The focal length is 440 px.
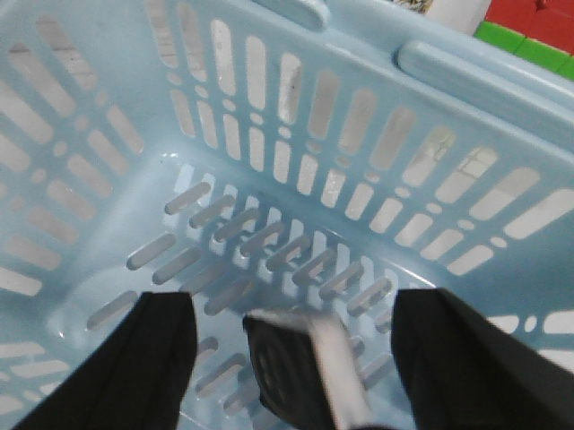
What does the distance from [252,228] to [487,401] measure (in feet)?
0.84

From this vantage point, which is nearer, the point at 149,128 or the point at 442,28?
the point at 442,28

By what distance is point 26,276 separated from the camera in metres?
0.27

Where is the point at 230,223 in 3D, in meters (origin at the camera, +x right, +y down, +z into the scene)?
(-0.040, 0.014, 0.330)

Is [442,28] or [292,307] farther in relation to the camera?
[292,307]

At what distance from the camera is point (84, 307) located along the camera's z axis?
0.30 meters

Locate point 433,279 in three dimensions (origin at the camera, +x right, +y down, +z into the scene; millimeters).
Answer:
(106, 54, 315)

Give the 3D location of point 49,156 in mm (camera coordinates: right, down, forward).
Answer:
(-131, -27, 249)

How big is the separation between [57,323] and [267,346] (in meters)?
0.18

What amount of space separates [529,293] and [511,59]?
13.2 cm

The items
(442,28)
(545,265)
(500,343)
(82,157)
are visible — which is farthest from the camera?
(82,157)

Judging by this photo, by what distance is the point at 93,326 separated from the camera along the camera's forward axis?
0.30m

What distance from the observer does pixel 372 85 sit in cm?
19.0

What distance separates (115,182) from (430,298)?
0.846 ft

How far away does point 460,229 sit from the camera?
250 mm

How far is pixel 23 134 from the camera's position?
0.744 ft

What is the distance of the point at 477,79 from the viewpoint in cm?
16.5

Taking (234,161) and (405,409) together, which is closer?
(405,409)

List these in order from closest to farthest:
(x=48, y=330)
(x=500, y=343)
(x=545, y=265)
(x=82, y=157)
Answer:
(x=500, y=343) → (x=545, y=265) → (x=82, y=157) → (x=48, y=330)

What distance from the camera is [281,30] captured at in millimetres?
190

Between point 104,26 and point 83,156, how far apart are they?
8.2 centimetres

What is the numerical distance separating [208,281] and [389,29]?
21.1 centimetres

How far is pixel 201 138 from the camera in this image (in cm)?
32.1
